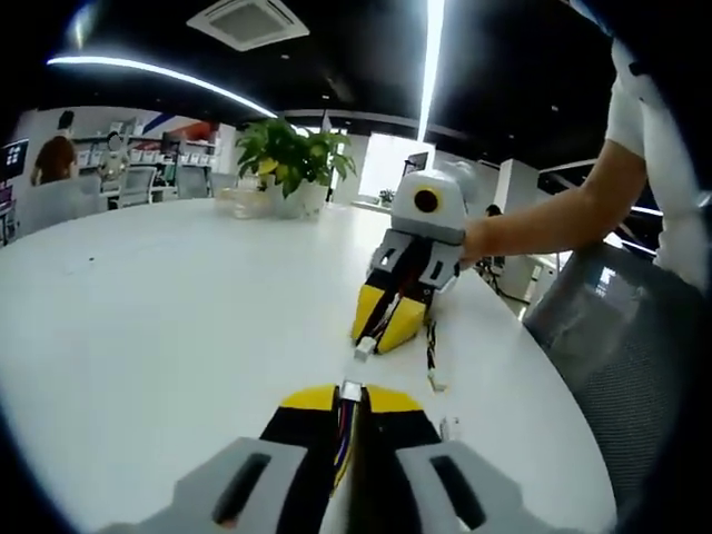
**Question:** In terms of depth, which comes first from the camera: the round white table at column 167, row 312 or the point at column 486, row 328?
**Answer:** the round white table at column 167, row 312

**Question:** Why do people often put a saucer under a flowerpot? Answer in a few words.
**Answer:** To catch draining water

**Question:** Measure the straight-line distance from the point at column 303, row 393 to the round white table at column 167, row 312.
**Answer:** about 14 cm

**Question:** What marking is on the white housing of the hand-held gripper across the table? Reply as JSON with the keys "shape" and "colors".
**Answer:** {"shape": "circle", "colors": ["yellow", "black"]}

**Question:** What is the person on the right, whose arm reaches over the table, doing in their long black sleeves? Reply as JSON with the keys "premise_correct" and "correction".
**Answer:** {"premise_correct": false, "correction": "The person is wearing a short white sleeve, and is holding a gripper on the table."}

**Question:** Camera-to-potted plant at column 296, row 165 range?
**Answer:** about 59 cm

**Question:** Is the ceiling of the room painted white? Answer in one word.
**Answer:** No

